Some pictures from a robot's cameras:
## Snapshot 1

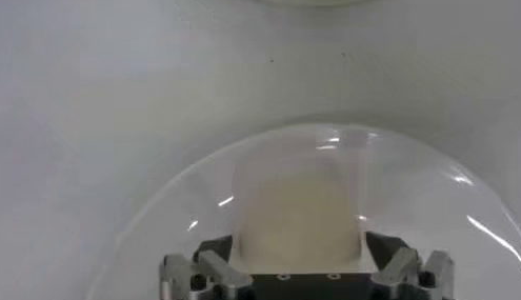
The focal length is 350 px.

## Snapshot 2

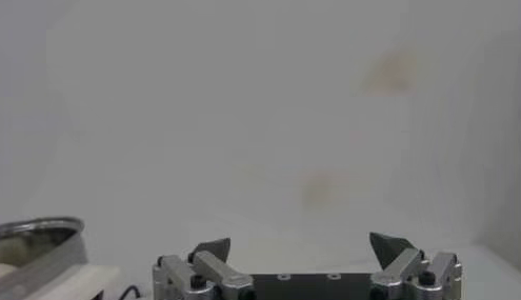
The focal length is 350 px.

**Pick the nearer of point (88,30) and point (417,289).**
Point (417,289)

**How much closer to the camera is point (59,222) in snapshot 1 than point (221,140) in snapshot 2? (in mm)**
352 mm

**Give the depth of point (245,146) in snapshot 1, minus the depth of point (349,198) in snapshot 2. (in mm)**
-371 mm

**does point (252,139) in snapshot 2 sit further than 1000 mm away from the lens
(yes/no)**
No

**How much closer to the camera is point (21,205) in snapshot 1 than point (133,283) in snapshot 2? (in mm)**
398 mm

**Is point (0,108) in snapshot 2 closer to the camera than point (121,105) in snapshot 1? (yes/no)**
No

